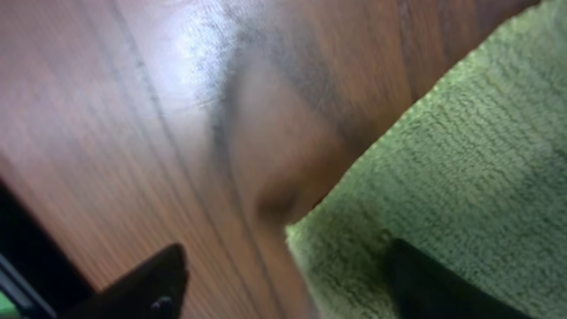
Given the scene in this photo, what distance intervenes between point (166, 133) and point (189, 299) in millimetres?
99

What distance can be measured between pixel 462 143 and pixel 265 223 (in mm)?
76

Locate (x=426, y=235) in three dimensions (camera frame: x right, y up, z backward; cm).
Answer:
(5.0, -2.6, -9.8)

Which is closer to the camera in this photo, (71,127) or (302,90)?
(302,90)

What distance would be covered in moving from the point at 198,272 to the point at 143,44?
0.108m

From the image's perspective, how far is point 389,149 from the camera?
9.1cm

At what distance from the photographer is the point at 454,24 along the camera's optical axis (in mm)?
74

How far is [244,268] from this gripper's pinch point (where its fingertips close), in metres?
0.046

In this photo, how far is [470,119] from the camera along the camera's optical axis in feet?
0.266

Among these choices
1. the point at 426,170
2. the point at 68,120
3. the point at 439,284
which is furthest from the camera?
the point at 68,120

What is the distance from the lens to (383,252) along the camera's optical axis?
0.341 ft

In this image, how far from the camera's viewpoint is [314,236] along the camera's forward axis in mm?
111

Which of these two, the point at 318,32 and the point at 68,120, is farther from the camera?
the point at 68,120

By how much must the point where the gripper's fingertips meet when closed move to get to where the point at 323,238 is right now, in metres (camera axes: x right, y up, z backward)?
(0.017, 0.004, -0.016)

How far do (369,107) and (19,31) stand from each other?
5.33 inches

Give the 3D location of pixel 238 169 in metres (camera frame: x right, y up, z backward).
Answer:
(-0.016, -0.004, -0.111)

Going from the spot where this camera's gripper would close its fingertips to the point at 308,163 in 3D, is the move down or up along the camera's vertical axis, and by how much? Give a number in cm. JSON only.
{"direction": "up", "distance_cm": 3.3}

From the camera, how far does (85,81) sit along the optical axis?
11.3 cm

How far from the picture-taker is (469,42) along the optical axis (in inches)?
2.94

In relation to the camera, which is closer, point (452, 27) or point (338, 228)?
point (452, 27)

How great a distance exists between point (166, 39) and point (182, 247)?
0.227 feet

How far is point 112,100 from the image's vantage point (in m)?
0.113

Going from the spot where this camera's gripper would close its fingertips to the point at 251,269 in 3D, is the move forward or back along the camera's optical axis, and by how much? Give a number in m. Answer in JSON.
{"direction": "forward", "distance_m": 0.039}

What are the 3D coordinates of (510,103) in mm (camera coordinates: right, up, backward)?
(62, 15, -77)

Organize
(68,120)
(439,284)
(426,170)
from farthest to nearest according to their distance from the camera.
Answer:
(68,120), (426,170), (439,284)

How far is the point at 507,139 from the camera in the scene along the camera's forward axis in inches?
3.18

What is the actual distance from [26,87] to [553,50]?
0.607ft
